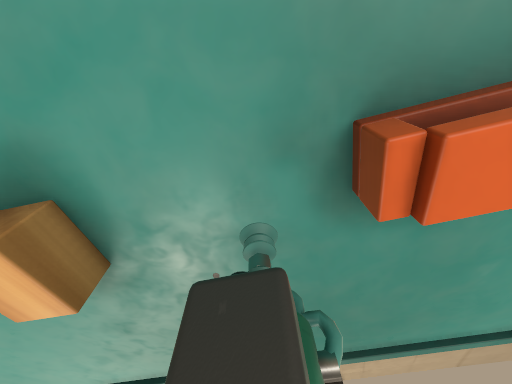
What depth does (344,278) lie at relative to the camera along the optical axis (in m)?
0.226

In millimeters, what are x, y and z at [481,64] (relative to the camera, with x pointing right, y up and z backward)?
(131, 74, -118)

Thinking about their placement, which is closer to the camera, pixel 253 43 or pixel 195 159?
pixel 253 43

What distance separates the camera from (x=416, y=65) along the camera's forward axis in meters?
0.118

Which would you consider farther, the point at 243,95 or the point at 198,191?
the point at 198,191

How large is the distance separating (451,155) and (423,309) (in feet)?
0.900

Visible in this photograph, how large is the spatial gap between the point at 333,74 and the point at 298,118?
3.0cm

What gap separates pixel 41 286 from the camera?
0.142 m

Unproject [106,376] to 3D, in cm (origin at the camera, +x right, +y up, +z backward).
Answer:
(-26.4, -32.6, -36.0)

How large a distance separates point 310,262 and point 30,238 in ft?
0.739

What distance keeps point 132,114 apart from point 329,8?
0.125 meters

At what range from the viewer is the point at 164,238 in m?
0.185

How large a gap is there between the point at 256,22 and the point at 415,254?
244 millimetres

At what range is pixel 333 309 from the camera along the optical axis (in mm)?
260

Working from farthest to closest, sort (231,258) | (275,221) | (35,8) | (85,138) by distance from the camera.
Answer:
(231,258) → (275,221) → (85,138) → (35,8)

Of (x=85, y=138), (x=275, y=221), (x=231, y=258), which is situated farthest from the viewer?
(x=231, y=258)

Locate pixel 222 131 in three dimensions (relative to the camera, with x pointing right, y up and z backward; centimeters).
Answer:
(-2.2, 4.0, -13.5)

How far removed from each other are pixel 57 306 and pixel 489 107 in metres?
0.320

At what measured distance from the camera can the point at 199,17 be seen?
10.4cm

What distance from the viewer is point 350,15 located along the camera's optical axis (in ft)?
0.344

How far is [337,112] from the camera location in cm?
13.0

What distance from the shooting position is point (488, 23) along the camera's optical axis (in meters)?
0.108

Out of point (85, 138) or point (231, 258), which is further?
point (231, 258)
